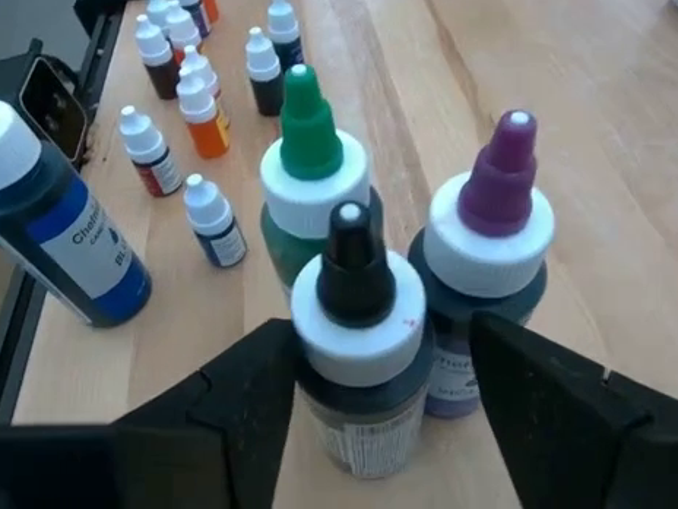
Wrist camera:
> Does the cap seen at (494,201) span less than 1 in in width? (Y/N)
Y
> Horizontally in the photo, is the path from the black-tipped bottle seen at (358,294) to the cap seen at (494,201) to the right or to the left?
right
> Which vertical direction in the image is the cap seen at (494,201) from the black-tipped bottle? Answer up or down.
up
